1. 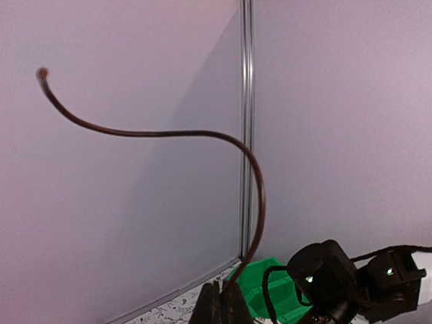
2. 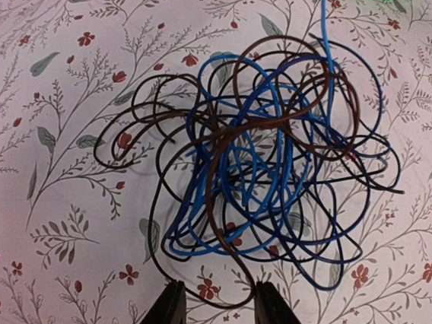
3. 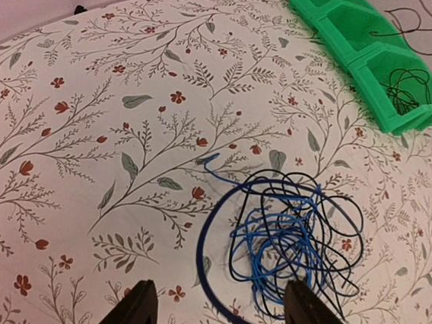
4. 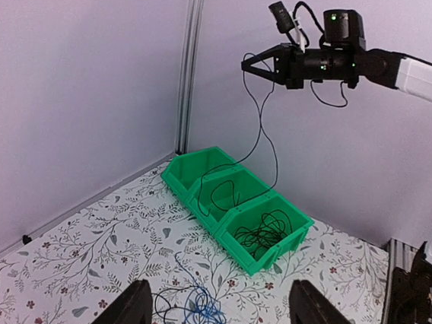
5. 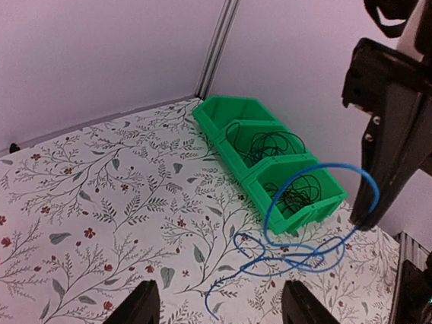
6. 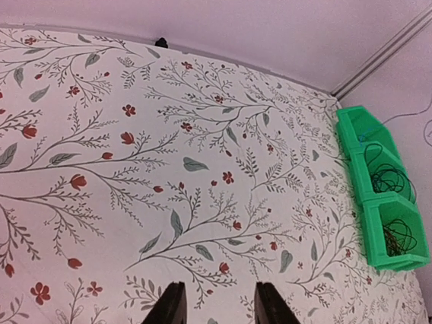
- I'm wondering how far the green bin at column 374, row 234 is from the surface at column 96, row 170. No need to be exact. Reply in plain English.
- The surface at column 96, row 170 and the green bin at column 374, row 234 sit about 42 cm from each other.
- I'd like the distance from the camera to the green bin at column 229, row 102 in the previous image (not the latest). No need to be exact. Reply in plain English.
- Looking through the camera, the green bin at column 229, row 102 in the previous image (not the latest) is about 64 cm away.
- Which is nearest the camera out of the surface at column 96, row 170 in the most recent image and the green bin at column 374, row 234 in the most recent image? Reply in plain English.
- Checking the surface at column 96, row 170 in the most recent image against the green bin at column 374, row 234 in the most recent image, the one with less depth is the surface at column 96, row 170 in the most recent image.
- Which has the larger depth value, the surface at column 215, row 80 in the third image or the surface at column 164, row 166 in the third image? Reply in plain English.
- Between the surface at column 215, row 80 in the third image and the surface at column 164, row 166 in the third image, the greater distance from the camera belongs to the surface at column 215, row 80 in the third image.
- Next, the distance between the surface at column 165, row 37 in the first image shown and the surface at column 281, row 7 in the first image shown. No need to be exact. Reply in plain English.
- The vector from the surface at column 165, row 37 in the first image shown to the surface at column 281, row 7 in the first image shown has a length of 36 cm.
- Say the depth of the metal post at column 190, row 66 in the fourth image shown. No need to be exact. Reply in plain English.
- The distance from the camera to the metal post at column 190, row 66 in the fourth image shown is 74 cm.
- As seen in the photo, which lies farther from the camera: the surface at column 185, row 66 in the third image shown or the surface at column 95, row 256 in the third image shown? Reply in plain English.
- Looking at the surface at column 185, row 66 in the third image shown and the surface at column 95, row 256 in the third image shown, the one further back is the surface at column 185, row 66 in the third image shown.
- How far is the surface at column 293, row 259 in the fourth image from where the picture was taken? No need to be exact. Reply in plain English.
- From the lens, the surface at column 293, row 259 in the fourth image is about 53 cm away.
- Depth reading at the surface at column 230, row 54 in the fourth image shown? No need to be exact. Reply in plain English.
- Looking through the camera, the surface at column 230, row 54 in the fourth image shown is about 67 cm away.
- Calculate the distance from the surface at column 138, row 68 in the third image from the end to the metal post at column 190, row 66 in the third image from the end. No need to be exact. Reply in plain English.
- The Euclidean distance from the surface at column 138, row 68 in the third image from the end to the metal post at column 190, row 66 in the third image from the end measures 19 cm.
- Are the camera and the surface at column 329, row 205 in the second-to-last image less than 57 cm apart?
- yes
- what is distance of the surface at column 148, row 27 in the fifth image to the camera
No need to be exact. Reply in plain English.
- Measured from the camera, the surface at column 148, row 27 in the fifth image is 51 cm away.
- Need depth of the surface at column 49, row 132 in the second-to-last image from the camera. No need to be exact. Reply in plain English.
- The photo places the surface at column 49, row 132 in the second-to-last image at a depth of 47 cm.
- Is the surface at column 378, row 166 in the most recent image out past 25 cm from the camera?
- yes
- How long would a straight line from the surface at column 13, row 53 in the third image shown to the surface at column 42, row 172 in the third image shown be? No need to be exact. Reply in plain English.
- Straight-line distance, the surface at column 13, row 53 in the third image shown to the surface at column 42, row 172 in the third image shown: 20 cm.
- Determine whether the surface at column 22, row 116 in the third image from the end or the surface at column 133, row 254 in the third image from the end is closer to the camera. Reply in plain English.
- Comparing how far the surface at column 22, row 116 in the third image from the end and the surface at column 133, row 254 in the third image from the end are from the camera, the nearer is the surface at column 22, row 116 in the third image from the end.
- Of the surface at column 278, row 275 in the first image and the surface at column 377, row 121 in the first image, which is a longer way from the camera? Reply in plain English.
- Looking at the surface at column 278, row 275 in the first image and the surface at column 377, row 121 in the first image, the one further back is the surface at column 278, row 275 in the first image.
